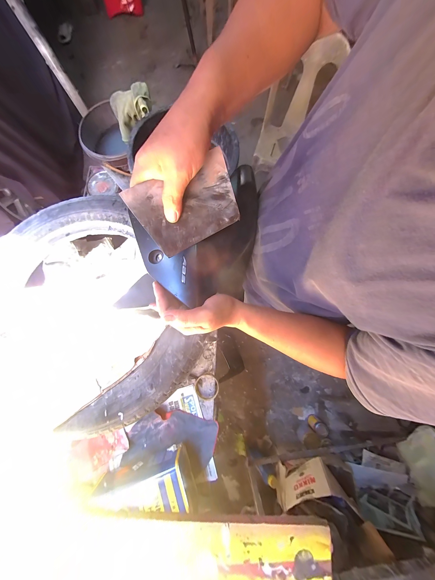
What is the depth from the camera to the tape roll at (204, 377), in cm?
63.7
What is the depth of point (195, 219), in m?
0.256
